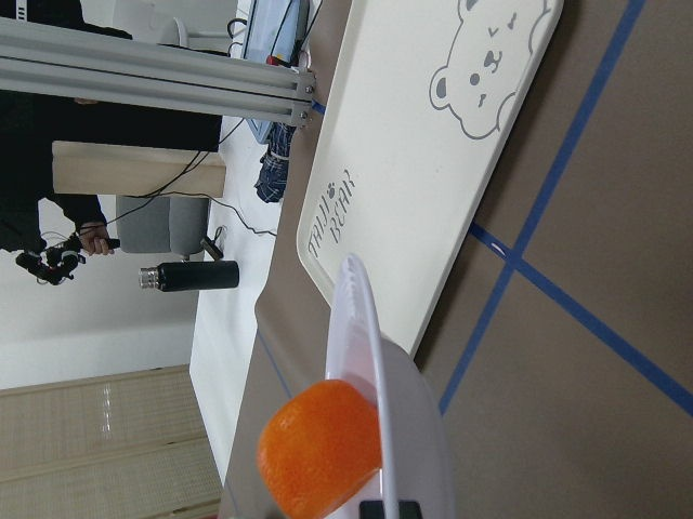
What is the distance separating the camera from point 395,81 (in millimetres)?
483

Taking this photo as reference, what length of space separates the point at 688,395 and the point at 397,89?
345 millimetres

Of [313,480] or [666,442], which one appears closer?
[313,480]

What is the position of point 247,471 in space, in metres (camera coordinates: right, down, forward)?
(-0.179, 0.386, 0.898)

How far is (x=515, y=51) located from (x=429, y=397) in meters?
0.281

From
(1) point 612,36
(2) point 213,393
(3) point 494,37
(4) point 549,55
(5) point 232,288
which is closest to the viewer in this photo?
(1) point 612,36

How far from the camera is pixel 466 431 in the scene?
41.6 centimetres

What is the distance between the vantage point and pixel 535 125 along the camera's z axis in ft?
1.145

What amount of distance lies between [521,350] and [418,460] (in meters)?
0.233

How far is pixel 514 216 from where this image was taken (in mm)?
366

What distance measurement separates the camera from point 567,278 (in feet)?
1.083

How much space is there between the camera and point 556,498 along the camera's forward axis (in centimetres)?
34.3

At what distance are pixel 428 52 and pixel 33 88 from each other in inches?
15.34

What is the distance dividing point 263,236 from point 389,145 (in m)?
0.658

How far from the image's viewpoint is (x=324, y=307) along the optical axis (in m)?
0.627

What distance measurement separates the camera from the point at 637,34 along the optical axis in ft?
0.939

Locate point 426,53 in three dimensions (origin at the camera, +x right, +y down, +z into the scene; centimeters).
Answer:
(7.0, -18.2, 44.4)

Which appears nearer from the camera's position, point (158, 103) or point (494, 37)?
point (494, 37)

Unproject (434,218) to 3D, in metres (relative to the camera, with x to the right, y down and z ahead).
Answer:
(0.077, -0.034, 0.440)

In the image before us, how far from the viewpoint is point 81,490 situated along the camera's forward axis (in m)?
1.703

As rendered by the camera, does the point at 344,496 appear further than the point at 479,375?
No

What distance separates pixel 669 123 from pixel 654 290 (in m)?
0.093

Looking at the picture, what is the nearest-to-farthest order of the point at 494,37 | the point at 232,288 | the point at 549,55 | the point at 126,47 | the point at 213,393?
the point at 549,55 → the point at 494,37 → the point at 126,47 → the point at 232,288 → the point at 213,393
